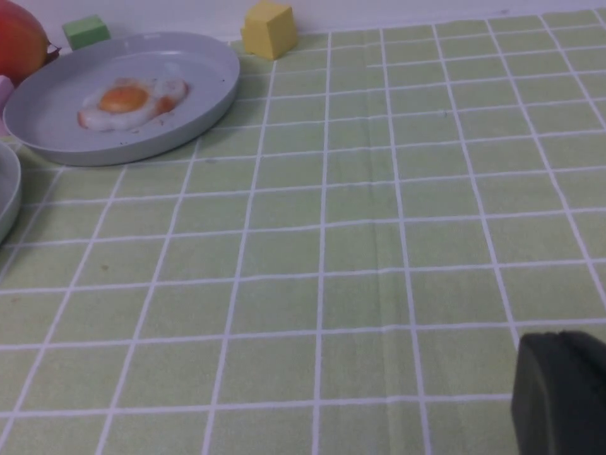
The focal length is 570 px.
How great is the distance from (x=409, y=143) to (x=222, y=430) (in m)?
0.237

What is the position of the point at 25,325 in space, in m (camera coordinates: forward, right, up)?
(0.319, -0.151, -0.054)

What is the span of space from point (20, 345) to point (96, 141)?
18.6cm

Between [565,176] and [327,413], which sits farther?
[565,176]

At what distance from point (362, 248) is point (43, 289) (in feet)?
0.609

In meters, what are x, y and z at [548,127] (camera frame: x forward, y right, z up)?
(0.395, 0.171, 0.069)

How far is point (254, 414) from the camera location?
0.261 meters

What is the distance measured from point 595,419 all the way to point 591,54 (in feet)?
1.503

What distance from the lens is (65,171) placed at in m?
0.426

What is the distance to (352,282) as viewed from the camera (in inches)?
12.29

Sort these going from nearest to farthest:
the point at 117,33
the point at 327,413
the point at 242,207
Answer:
the point at 327,413
the point at 242,207
the point at 117,33

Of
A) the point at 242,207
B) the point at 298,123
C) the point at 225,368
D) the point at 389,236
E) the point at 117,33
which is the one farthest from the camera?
the point at 117,33

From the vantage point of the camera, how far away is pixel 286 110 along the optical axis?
0.455 metres

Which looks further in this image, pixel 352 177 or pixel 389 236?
pixel 352 177

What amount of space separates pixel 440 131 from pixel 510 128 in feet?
0.158

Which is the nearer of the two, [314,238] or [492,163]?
[314,238]

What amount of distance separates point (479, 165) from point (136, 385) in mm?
247

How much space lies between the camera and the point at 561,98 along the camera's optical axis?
0.420 metres

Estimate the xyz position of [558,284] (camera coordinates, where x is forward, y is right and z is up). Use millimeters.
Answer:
(293, 133, -30)

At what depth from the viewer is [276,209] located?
36.7cm

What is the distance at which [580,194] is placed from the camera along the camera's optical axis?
341 mm

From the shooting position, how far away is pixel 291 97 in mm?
469

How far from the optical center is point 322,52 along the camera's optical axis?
1.713 ft
